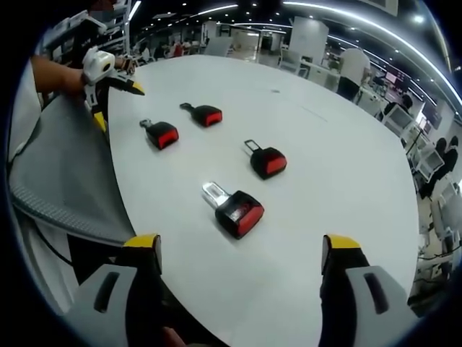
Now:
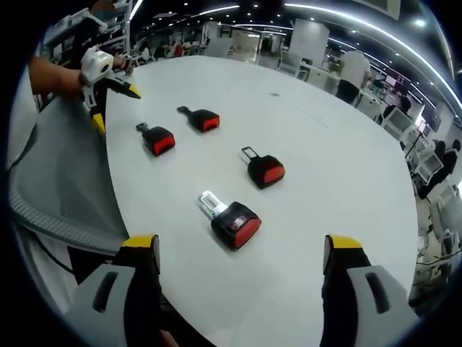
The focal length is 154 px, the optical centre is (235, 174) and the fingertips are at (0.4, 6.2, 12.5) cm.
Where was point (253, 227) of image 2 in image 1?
[257, 215]
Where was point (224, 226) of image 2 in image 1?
[228, 214]
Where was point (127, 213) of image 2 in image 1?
[131, 207]
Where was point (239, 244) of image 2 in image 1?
[242, 232]
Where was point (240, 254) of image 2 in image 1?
[243, 242]
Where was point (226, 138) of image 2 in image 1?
[228, 132]
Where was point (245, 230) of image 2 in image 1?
[249, 218]
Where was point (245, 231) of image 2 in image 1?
[249, 219]
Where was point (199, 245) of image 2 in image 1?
[203, 234]
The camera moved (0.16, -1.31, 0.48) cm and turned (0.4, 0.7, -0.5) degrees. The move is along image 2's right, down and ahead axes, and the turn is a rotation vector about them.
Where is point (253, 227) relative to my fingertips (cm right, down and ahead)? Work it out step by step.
Match in image 1: (257, 215)
Lens distortion: too large to triangulate
Estimated depth ~ 18.4 cm
Right of the camera ~ 2.3 cm
Down from the camera ~ 6.7 cm
Offset = (right, down, depth) - fingertips = (2.3, 6.7, 18.4) - (0.4, 6.2, 12.5) = (1.9, 0.5, 5.9) cm
Between the fingers? no
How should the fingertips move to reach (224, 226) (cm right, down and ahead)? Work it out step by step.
Match in image 1: (228, 214)
Lens distortion: too large to triangulate
Estimated depth ~ 17.9 cm
Right of the camera ~ -1.3 cm
Down from the camera ~ 6.3 cm
Offset = (right, down, depth) - fingertips = (-1.3, 6.3, 17.9) - (0.4, 6.2, 12.5) = (-1.7, 0.1, 5.4) cm
Between the fingers? no
